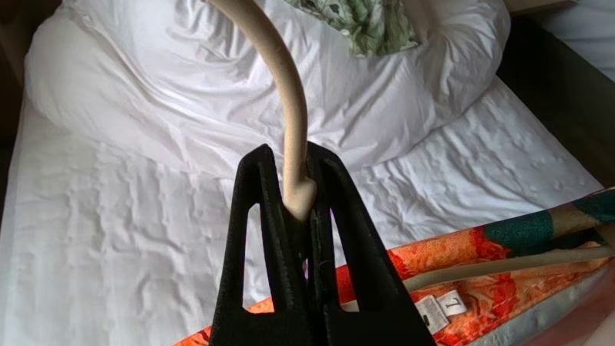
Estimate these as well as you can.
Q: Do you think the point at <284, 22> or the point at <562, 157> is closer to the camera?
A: the point at <284, 22>
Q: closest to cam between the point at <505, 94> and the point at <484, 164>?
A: the point at <484, 164>
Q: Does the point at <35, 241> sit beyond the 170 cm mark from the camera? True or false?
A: false
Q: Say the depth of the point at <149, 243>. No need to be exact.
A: 95 cm
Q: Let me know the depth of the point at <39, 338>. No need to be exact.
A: 80 cm
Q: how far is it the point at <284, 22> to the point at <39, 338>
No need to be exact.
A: 71 cm
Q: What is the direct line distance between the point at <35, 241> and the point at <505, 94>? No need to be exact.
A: 110 cm
